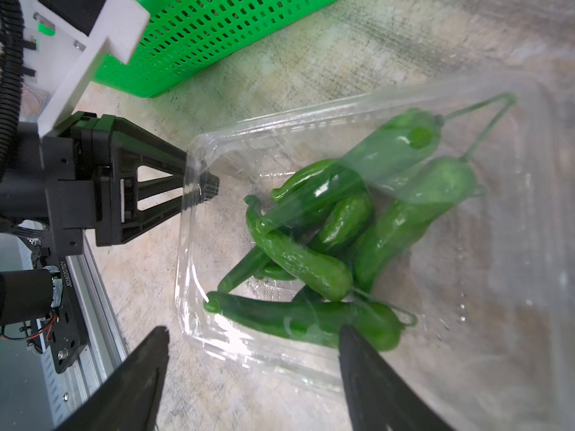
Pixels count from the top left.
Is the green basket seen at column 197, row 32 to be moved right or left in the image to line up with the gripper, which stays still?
right

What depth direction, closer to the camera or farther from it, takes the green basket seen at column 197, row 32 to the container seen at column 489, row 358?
closer

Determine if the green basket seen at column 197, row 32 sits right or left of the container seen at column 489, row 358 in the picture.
left

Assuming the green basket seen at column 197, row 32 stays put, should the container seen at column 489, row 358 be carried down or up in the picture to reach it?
up

